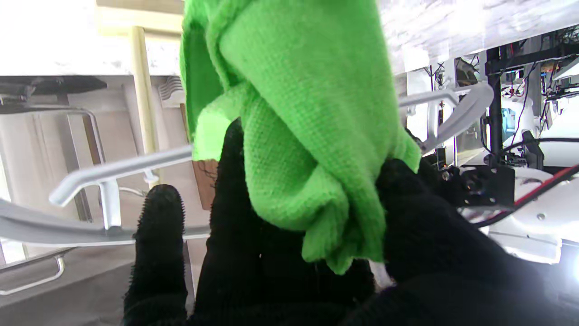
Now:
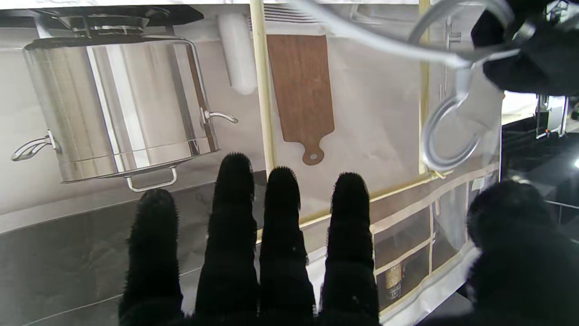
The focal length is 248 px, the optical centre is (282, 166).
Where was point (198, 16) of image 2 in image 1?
[99, 85]
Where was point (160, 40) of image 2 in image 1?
[49, 110]
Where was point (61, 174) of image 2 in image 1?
out of view
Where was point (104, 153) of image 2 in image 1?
out of view
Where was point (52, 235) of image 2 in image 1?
out of view
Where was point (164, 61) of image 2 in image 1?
[53, 133]
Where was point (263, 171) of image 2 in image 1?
hidden
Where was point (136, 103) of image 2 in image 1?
[10, 182]
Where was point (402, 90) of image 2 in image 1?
hidden
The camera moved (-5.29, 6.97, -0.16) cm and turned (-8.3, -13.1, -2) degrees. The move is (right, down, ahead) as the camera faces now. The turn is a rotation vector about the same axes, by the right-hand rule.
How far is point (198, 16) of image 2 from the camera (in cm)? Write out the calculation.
Match in image 1: (99, 85)
Lens distortion: small
Without the rotation = (99, 85) rotated by (8.3, 13.1, 2) degrees = (171, 51)
Shift in y = 51 - 16 = 35 px
Pixels from centre = 51 - 166 = -115 px
Depth = (focal length × move down - pixels from centre × move ahead) / shift = (248 × 6.97 - (-115) × (-0.16)) / 35 = (1728.56 - 18.4) / 35 = 1710.16 / 35 = 48.9 cm
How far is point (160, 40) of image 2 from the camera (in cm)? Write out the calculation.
Match in image 1: (49, 110)
Lens distortion: small
Without the rotation = (49, 110) rotated by (8.3, 13.1, 2) degrees = (134, 77)
Shift in y = 77 - 40 = 37 px
Pixels from centre = 77 - 166 = -89 px
Depth = (focal length × move down - pixels from centre × move ahead) / shift = (248 × 6.97 - (-89) × (-0.16)) / 37 = (1728.56 - 14.24) / 37 = 1714.32 / 37 = 46.3 cm
